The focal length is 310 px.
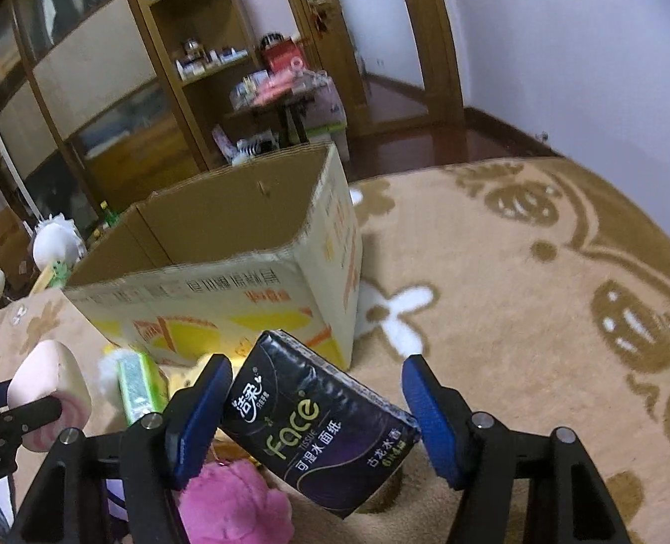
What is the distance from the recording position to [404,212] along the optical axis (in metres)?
0.324

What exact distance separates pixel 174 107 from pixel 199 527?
1.377 meters

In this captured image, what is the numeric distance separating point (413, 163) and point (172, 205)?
1.384 metres

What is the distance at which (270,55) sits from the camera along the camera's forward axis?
1292 millimetres

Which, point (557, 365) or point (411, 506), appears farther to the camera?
point (557, 365)

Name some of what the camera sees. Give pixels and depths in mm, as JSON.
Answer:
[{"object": "black tissue pack", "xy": [318, 422], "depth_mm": 88}]

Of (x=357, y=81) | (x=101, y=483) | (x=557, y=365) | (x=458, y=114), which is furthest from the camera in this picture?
(x=458, y=114)

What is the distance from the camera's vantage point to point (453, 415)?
0.074 metres

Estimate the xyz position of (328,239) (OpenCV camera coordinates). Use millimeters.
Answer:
(-4, -19, 180)

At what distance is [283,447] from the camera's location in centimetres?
8.7

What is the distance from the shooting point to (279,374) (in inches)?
3.68

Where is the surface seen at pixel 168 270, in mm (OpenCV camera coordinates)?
(-92, -1, 152)

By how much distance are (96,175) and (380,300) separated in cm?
167.8

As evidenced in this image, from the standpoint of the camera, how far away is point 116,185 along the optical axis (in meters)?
1.261

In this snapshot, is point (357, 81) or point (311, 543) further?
point (357, 81)

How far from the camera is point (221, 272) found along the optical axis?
0.148m

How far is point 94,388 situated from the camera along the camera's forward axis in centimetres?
24.5

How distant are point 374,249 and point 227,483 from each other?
23.3cm
